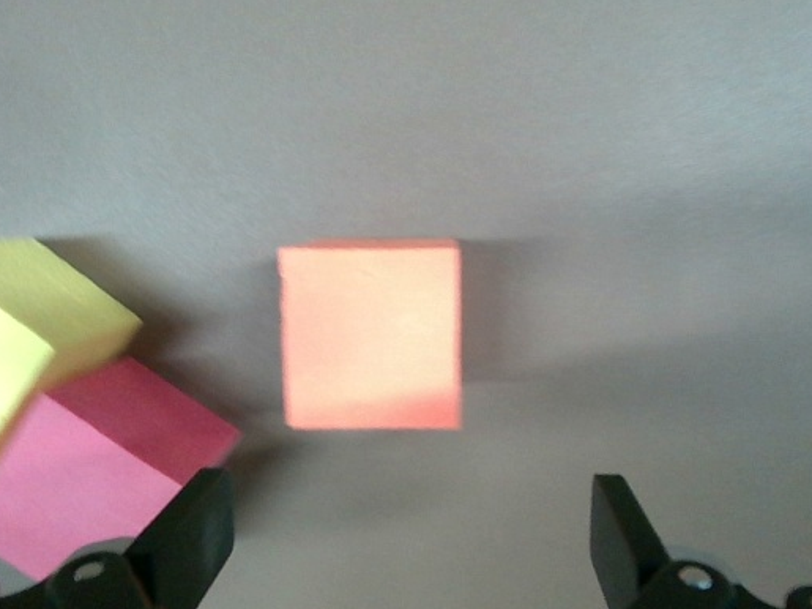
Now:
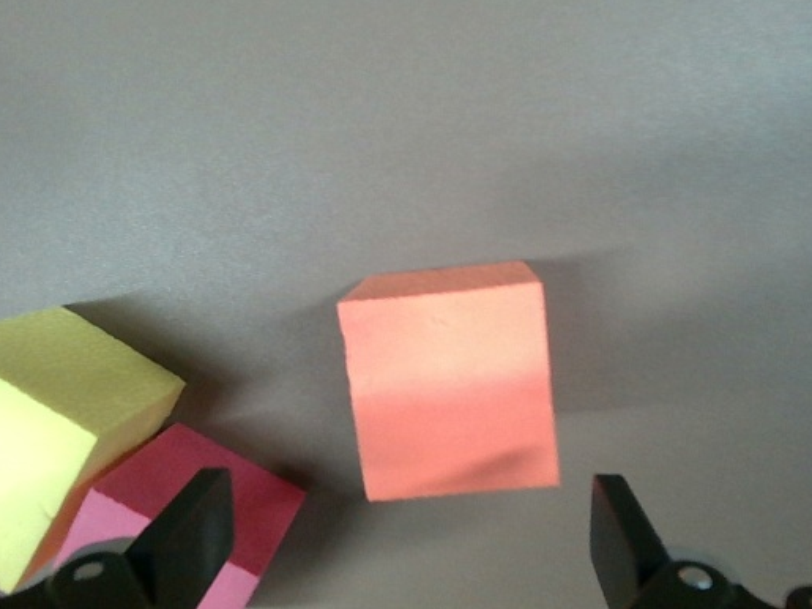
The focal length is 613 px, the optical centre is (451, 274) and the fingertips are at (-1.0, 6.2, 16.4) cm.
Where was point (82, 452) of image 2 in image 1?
[40, 361]
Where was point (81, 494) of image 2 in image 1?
[35, 399]
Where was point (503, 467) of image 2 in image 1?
[411, 408]
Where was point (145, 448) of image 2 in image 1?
[100, 373]
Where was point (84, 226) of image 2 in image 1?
[63, 168]
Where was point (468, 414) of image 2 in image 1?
[384, 358]
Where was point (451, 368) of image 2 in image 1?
[374, 318]
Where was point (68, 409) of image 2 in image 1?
[32, 323]
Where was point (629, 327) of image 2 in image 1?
[541, 310]
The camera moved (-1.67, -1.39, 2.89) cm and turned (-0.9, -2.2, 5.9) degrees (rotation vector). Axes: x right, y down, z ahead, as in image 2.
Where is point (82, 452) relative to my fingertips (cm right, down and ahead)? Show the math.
In image 1: (40, 361)
Lens distortion: small
Corrected for the turn = (40, 361) rotated by (0.9, 2.2, -5.9) degrees = (84, 389)
Parallax in y = 389 - 452 = -63 px
Pixels from centre = 389 - 274 = 115 px
Depth = (focal length · move down - pixels from centre · move ahead) / parallax = (613 · (-1.39) - 115 · 2.89) / (-63) = (-852.07 - 332.35) / (-63) = -1184.42 / (-63) = 18.8 cm
Right of the camera ≈ -11.5 cm
Down from the camera ≈ 5.5 cm
From the fingertips = (right, down, depth) - fingertips = (-11.5, 5.5, 18.8) - (-1.0, 6.2, 16.4) = (-10.5, -0.7, 2.4) cm
Between the fingers? no
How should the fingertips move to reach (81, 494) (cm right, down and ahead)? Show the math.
In image 1: (35, 399)
Lens distortion: small
Corrected for the turn = (35, 399) rotated by (0.9, 2.2, -5.9) degrees = (84, 426)
Parallax in y = 426 - 494 = -68 px
Pixels from centre = 426 - 274 = 152 px
Depth = (focal length · move down - pixels from centre · move ahead) / parallax = (613 · (-1.39) - 152 · 2.89) / (-68) = (-852.07 - 439.28) / (-68) = -1291.35 / (-68) = 19.0 cm
Right of the camera ≈ -11.6 cm
Down from the camera ≈ 6.9 cm
From the fingertips = (right, down, depth) - fingertips = (-11.6, 6.9, 19.0) - (-1.0, 6.2, 16.4) = (-10.6, 0.7, 2.6) cm
Between the fingers? no
